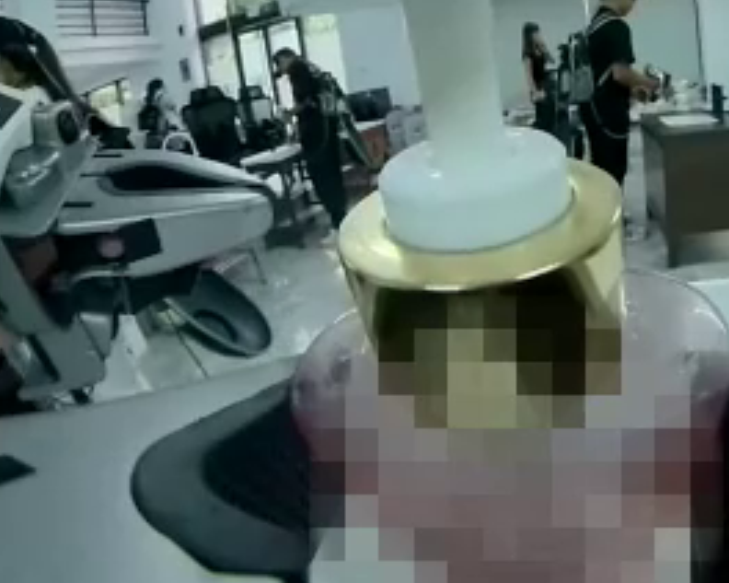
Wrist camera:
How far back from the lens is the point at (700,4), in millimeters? The point at (700,4) sits about 3026 millimeters away.
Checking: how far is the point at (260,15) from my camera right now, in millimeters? The point at (260,15) sits about 6165 millimeters away.
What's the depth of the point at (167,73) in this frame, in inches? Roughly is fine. Close to 275 inches.
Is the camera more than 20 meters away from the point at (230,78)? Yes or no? no
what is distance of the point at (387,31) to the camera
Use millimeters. Roughly 5374 millimeters from the viewpoint.
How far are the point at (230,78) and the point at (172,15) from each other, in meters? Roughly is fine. approx 1.58 meters
